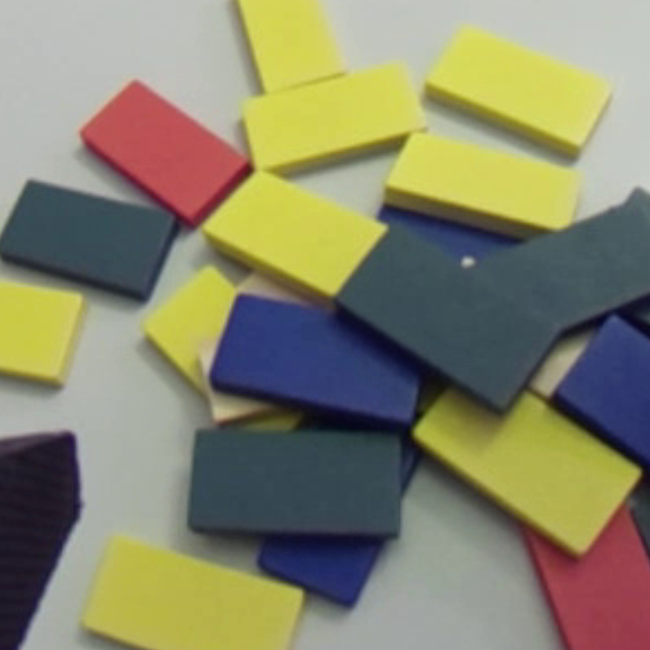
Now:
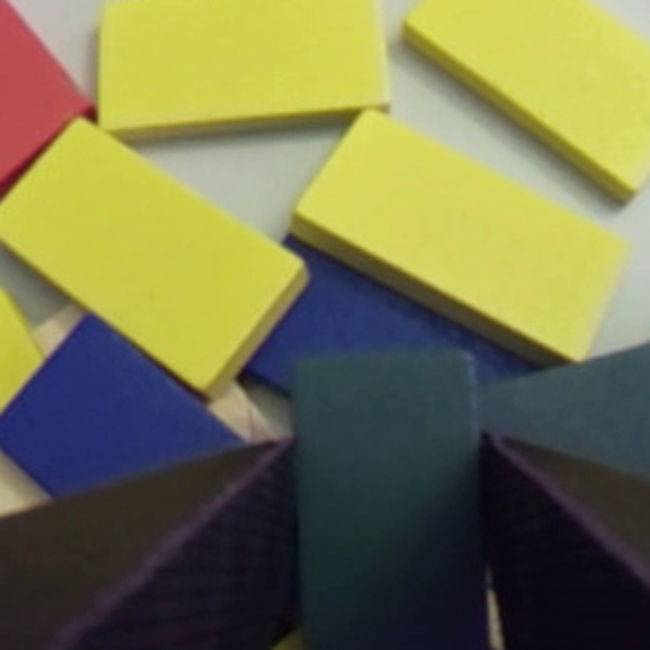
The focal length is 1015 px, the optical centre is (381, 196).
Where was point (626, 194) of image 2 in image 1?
[575, 151]
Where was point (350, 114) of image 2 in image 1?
[404, 137]
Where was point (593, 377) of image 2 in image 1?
[570, 235]
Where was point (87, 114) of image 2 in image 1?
[248, 165]
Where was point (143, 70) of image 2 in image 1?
[276, 134]
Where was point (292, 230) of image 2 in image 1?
[385, 202]
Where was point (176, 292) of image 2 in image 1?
[320, 250]
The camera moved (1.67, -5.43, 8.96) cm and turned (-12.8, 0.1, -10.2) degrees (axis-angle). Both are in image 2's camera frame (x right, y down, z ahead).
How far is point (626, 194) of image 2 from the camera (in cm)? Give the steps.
Match in image 1: (575, 151)
Lens distortion: small
With the camera's turn undone = (575, 151) rotated by (12.8, -0.1, 10.2) degrees = (605, -44)
Shift in y = -44 - 194 = -238 px
Pixels from centre = -44 - 196 = -240 px
Depth = (focal length * move down - pixels from centre * move ahead) / shift = (1015 * (-5.43) - (-240) * 8.96) / (-238) = (-5511.45 - (-2150.4)) / (-238) = -3361.05 / (-238) = 14.1 cm
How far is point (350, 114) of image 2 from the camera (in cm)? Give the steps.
Match in image 1: (404, 137)
Lens distortion: small
With the camera's turn undone = (404, 137) rotated by (12.8, -0.1, 10.2) degrees = (434, -91)
Shift in y = -91 - 114 = -205 px
Pixels from centre = -91 - 196 = -287 px
Depth = (focal length * move down - pixels from centre * move ahead) / shift = (1015 * (-5.43) - (-287) * 8.96) / (-205) = (-5511.45 - (-2571.52)) / (-205) = -2939.93 / (-205) = 14.3 cm
